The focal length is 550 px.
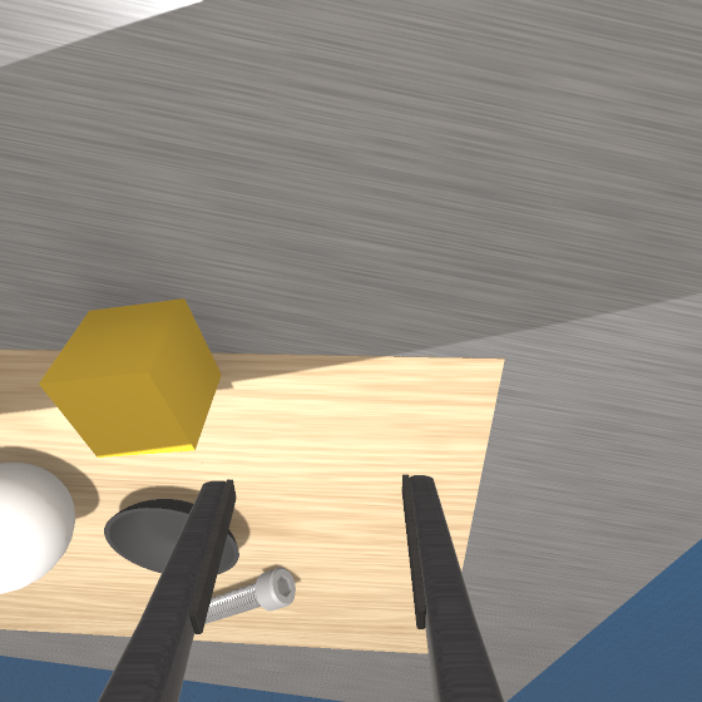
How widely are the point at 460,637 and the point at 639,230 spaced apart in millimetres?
164

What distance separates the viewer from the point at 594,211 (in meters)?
0.19

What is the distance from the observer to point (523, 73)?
16.2 centimetres

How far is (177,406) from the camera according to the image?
0.21 metres

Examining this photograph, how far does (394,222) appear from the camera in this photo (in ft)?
0.65

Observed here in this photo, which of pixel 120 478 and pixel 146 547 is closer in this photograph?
pixel 120 478

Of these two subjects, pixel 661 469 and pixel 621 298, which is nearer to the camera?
pixel 621 298

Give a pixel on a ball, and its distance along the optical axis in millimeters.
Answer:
(31, 523), 273 millimeters

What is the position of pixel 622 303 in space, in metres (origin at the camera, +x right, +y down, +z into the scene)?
(0.105, -0.018, 0.213)

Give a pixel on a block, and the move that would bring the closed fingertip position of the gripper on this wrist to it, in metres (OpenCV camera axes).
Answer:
[136, 380], offset (-0.070, -0.018, 0.081)

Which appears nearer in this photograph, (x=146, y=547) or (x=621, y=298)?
(x=621, y=298)

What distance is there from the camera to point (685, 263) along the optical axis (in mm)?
200

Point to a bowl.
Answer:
[157,534]

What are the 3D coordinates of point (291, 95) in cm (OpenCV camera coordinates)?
(-1.8, -7.9, 17.0)

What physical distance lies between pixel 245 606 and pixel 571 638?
0.25 meters

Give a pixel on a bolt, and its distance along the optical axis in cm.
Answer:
[261, 593], 35.8 cm

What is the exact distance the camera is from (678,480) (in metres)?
0.28

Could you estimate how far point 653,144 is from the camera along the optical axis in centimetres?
17.3

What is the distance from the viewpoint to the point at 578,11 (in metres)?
0.15

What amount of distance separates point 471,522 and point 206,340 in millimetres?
189

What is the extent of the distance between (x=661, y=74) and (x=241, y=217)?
13.9cm
